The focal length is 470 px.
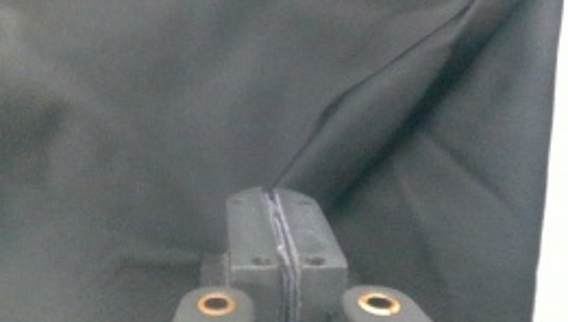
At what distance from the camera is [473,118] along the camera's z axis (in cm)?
17.5

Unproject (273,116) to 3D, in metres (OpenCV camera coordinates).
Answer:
(-0.005, -0.016, 0.172)

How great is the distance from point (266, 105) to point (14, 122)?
0.321 feet

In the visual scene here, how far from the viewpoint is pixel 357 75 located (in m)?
0.17

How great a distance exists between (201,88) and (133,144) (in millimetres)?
33

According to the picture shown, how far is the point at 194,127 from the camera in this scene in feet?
0.56

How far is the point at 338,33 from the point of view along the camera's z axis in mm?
182

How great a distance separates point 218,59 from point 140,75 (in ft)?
0.10

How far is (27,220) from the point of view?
0.16 metres

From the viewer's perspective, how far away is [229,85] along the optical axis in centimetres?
17.7

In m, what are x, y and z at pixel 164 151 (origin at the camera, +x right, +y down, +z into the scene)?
(-0.044, -0.004, 0.169)

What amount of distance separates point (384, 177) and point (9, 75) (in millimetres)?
150

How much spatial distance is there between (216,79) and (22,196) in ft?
0.28

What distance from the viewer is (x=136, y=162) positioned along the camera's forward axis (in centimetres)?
16.8

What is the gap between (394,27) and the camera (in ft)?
0.59

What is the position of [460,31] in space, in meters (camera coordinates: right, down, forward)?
(0.061, -0.045, 0.178)

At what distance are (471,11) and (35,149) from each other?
0.545 feet

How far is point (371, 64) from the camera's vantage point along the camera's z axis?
176 mm
